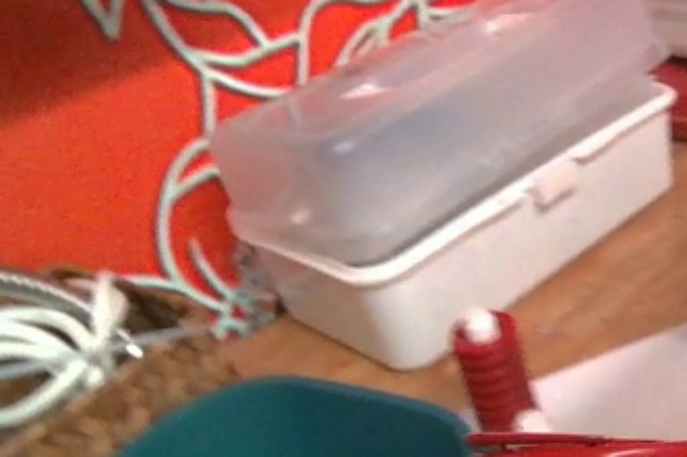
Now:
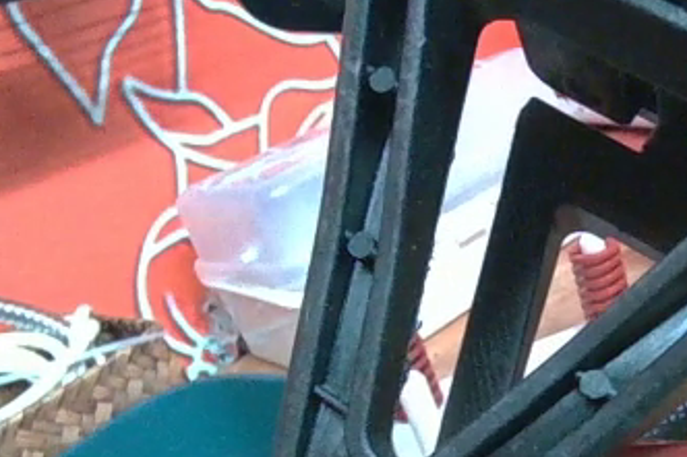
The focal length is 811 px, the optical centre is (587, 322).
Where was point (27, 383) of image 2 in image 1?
[46, 374]
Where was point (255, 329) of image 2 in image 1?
[294, 286]
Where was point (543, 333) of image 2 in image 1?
[640, 323]
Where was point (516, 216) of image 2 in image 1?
moved
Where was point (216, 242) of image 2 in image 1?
[254, 192]
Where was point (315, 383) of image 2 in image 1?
moved
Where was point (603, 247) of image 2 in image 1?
out of view
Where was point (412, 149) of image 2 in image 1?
moved
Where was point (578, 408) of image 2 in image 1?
moved
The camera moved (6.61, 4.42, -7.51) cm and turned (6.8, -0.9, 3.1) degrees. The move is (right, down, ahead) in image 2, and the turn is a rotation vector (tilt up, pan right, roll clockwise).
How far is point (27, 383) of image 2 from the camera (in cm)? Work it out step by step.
Match in image 1: (46, 374)
Lens distortion: too large to triangulate
Depth by eye ≈ 42.8 cm
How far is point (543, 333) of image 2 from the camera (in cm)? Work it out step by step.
Match in image 1: (640, 323)
Lens distortion: small
Without the rotation = (640, 323) rotated by (-6.8, 0.9, -3.1) degrees = (656, 416)
Shift in x = 656 - 543 = 113 px
Pixels from centre = 656 - 587 = 69 px
Depth = (focal length * move right - pixels from centre * move ahead) / shift = (811 * 6.61 - 69 * (-7.51)) / 113 = (5360.71 - (-518.19)) / 113 = 5878.9 / 113 = 52.0 cm
